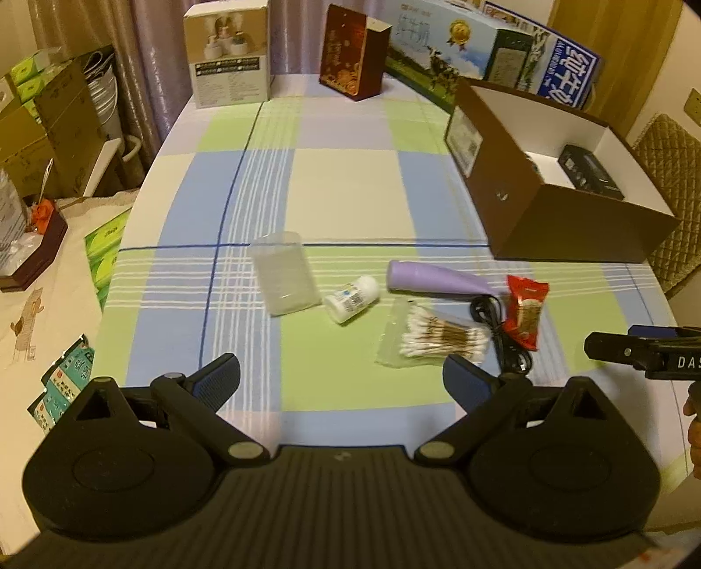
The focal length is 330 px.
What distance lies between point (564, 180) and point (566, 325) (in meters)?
0.308

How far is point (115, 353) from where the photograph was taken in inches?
10.03

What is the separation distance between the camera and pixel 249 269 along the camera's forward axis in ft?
1.058

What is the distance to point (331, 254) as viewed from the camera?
1.119 feet

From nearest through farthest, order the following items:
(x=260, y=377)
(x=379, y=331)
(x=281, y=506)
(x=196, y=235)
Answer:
1. (x=281, y=506)
2. (x=260, y=377)
3. (x=379, y=331)
4. (x=196, y=235)

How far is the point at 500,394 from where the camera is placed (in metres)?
0.082

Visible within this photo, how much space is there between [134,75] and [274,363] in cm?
150.7

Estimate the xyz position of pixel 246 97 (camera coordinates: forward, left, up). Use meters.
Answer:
(0.490, 0.166, 0.315)

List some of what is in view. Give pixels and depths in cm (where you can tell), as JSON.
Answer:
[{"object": "clear plastic cup", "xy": [285, 274]}, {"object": "lilac tapered tube", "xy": [438, 280], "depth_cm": 30.7}, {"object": "checked tablecloth", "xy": [341, 196], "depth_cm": 38.9}, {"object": "small white bottle", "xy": [351, 300], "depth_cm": 28.4}]

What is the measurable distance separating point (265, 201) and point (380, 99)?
0.336 meters

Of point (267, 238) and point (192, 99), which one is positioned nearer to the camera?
point (267, 238)

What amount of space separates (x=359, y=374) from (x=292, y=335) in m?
0.069

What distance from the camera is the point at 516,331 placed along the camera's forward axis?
0.287 metres

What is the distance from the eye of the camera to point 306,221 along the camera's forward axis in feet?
1.190

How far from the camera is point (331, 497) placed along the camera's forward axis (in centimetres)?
4.8

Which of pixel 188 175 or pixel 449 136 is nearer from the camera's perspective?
pixel 188 175

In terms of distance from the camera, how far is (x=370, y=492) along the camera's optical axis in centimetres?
4.9

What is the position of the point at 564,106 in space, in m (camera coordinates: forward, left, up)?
(0.402, -0.376, 0.292)
